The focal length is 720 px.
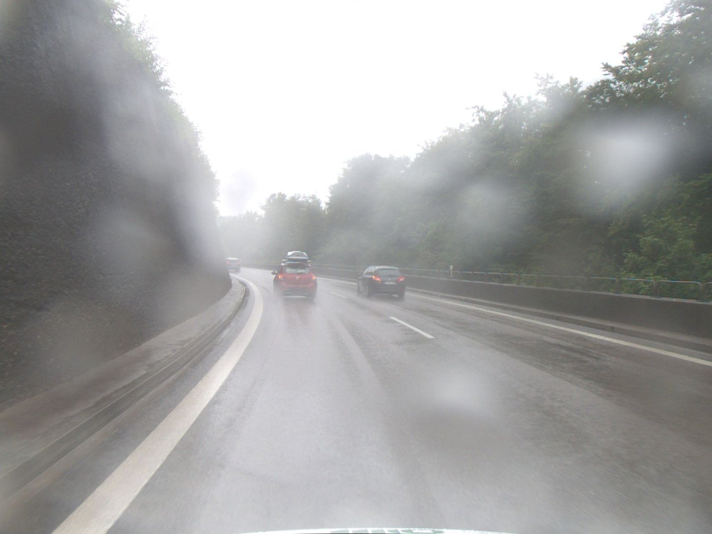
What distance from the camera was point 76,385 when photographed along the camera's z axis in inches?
318

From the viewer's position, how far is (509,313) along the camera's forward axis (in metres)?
23.7

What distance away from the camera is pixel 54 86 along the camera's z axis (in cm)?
1045

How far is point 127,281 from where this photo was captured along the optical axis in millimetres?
11872

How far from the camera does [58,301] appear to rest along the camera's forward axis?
27.4 ft

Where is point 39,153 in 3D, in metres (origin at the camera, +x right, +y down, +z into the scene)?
(-4.00, -1.37, 9.05)

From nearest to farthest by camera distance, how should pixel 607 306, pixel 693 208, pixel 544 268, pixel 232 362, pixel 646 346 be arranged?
1. pixel 232 362
2. pixel 646 346
3. pixel 607 306
4. pixel 693 208
5. pixel 544 268

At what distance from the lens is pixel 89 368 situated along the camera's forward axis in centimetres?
888

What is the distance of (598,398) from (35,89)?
8240 mm

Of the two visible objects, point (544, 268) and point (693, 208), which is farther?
point (544, 268)

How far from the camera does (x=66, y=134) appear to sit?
33.9 ft

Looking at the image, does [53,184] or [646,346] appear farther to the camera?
[646,346]

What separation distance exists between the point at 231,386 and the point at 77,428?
298 centimetres

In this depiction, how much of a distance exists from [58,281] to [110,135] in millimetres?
5438

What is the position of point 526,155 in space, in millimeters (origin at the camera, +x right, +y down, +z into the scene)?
(11896, -7367, 50151)

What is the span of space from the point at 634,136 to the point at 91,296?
3133 centimetres

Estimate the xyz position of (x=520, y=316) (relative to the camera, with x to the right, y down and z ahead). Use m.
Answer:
(5.21, 1.47, 22.73)

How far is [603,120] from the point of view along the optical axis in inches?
1759

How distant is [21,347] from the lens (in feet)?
23.5

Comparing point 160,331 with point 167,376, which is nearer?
point 167,376

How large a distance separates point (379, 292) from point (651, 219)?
38.6 feet

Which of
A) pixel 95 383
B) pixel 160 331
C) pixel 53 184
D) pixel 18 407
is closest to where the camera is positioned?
pixel 18 407

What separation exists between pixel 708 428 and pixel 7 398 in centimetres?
668
